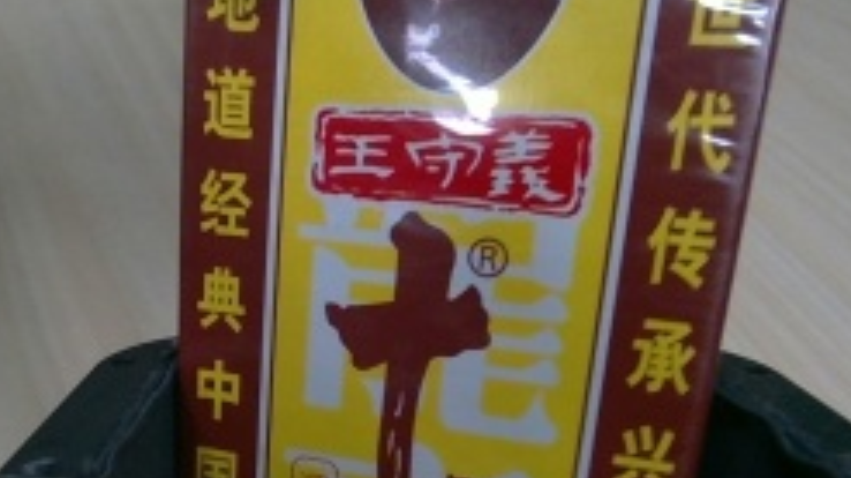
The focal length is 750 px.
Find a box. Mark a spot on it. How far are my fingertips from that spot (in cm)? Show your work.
Where the fingertips would meet: at (411, 375), depth ≈ 11.2 cm
Box: at (479, 91), depth ≈ 6.8 cm
Ahead = object depth − fingertip depth = 6.8 − 11.2 = -4.4 cm
Right of the fingertips ≈ 0.3 cm
Down from the fingertips ≈ -2.8 cm
Total distance = √(ahead² + right² + down²) = √((-4.4)² + 0.3² + (-2.8)²) = 5.2 cm
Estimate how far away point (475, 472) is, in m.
0.075
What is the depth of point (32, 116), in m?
0.230
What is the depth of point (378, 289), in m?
0.074
